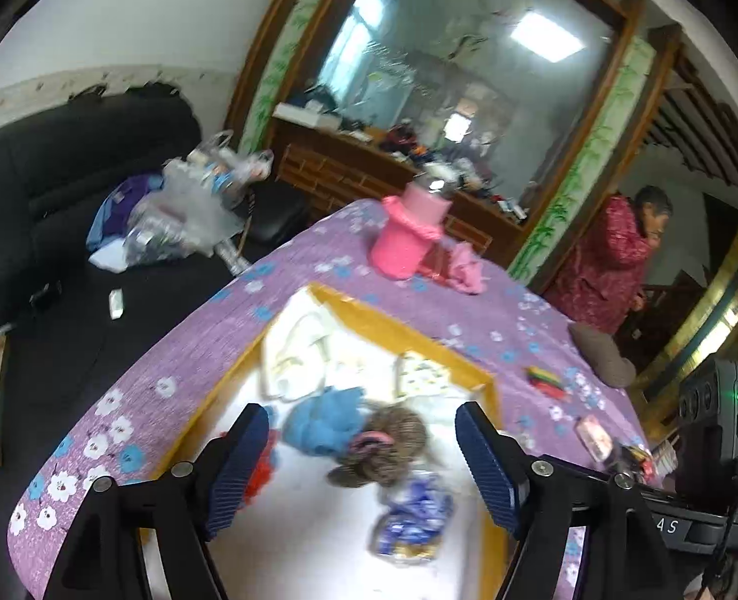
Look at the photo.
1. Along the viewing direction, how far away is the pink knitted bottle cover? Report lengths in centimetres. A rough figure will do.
around 44 centimeters
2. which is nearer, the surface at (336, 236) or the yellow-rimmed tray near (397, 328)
the yellow-rimmed tray near (397, 328)
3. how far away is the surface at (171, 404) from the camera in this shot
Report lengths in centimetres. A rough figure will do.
around 18 centimeters
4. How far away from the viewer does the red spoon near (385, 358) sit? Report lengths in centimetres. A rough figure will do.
This image doesn't seem to have a red spoon in it.
